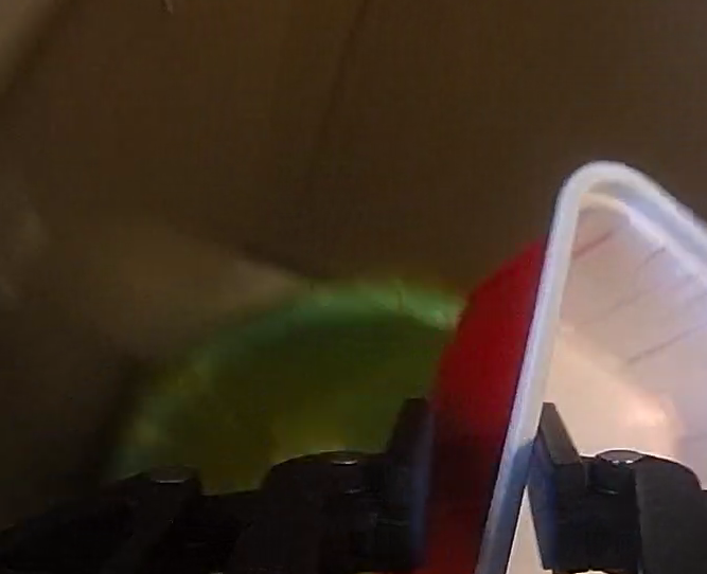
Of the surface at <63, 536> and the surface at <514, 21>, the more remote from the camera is the surface at <514, 21>.
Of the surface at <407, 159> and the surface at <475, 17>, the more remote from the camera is the surface at <407, 159>.
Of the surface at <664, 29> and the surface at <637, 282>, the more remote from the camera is the surface at <664, 29>.
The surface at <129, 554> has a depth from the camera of 7.9 centimetres.
